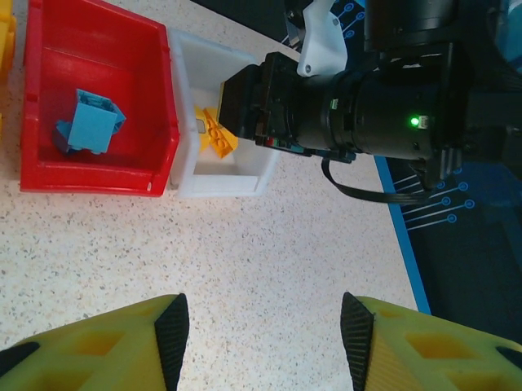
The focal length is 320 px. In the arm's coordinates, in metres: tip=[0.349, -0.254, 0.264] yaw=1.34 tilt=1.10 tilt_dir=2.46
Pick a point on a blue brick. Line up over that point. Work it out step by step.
Blue brick: pixel (90, 122)
Spot straight below the gripper: (77, 334)
Gap right in the picture: about -0.043 m, after correcting for the viewing angle (in raw pixels, the point is right of the landing spot)
Gap up in the picture: about 0.164 m
Picture right, in the arm's axes = (cos(yaw), sin(yaw)) = (cos(1.34), sin(1.34)) = (0.229, 0.973)
Picture up, in the arm's axes = (-sin(yaw), cos(yaw)) = (-0.973, 0.229)
Move = gap right * picture right + gap up * picture up = -0.043 * (0.229, 0.973) + 0.164 * (-0.973, 0.229) = (-0.169, -0.004) m
Goal = tip + move = (0.349, -0.254) + (-0.169, -0.004) = (0.180, -0.258) m
Length of the move = sqrt((-0.169)^2 + (-0.004)^2) = 0.169 m
Already lined up (within 0.02 m)? 0.169 >= 0.02, so no
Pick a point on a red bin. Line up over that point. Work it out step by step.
Red bin: pixel (99, 49)
Spot straight below the gripper: (77, 334)
Gap right in the picture: about -0.053 m, after correcting for the viewing angle (in raw pixels, the point is right of the landing spot)
Gap up in the picture: about 0.281 m
Picture right, in the arm's axes = (cos(yaw), sin(yaw)) = (cos(1.34), sin(1.34)) = (0.229, 0.973)
Picture up, in the arm's axes = (-sin(yaw), cos(yaw)) = (-0.973, 0.229)
Move = gap right * picture right + gap up * picture up = -0.053 * (0.229, 0.973) + 0.281 * (-0.973, 0.229) = (-0.286, 0.013) m
Goal = tip + move = (0.349, -0.254) + (-0.286, 0.013) = (0.063, -0.241) m
Length of the move = sqrt((-0.286)^2 + 0.013^2) = 0.286 m
Already lined up (within 0.02 m)? 0.286 >= 0.02, so no
